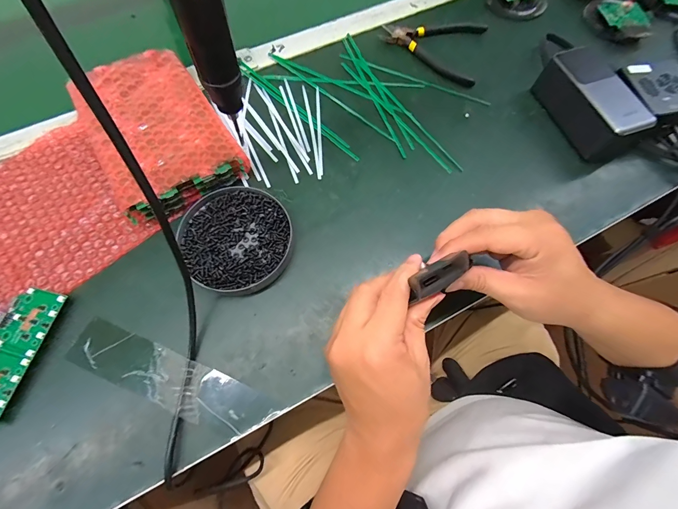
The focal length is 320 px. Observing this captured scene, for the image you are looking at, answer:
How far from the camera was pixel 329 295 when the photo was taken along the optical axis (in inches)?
12.55

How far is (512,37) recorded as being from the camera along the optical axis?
0.449 m

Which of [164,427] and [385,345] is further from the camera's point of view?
[164,427]

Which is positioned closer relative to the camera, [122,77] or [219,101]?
[219,101]

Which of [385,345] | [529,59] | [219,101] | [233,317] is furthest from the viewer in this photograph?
[529,59]

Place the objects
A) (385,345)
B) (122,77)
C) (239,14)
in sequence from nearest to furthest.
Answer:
(385,345) < (122,77) < (239,14)

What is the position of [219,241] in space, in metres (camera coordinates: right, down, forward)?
(-0.121, -0.013, 0.322)

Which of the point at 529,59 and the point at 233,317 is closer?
the point at 233,317

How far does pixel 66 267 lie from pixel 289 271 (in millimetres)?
226

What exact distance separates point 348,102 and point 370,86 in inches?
1.61

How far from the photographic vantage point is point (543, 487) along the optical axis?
24.8 centimetres

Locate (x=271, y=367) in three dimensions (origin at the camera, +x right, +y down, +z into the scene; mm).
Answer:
(-62, 104, 294)

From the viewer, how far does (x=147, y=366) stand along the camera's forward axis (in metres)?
0.293

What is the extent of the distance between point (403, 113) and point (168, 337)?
36.8 cm

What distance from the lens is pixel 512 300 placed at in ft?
0.821

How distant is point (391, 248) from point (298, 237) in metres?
0.100

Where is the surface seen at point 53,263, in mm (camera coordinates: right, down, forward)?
(-292, 9, 324)

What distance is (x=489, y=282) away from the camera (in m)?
0.255

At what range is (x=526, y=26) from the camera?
0.461 meters

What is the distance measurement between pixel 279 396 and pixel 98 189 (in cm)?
30.0

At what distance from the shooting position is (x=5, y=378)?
28.0 centimetres

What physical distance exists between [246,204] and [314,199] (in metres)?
0.073

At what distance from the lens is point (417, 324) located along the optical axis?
0.243 metres
